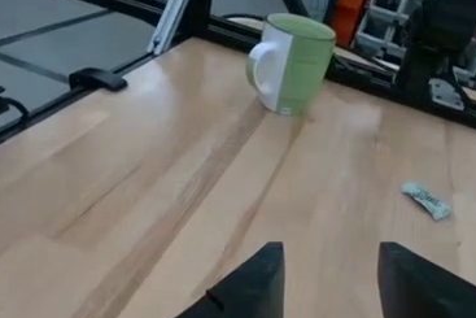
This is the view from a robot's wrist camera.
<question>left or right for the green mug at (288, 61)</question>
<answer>Left.</answer>
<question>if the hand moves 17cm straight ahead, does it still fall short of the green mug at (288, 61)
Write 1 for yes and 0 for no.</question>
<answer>1</answer>
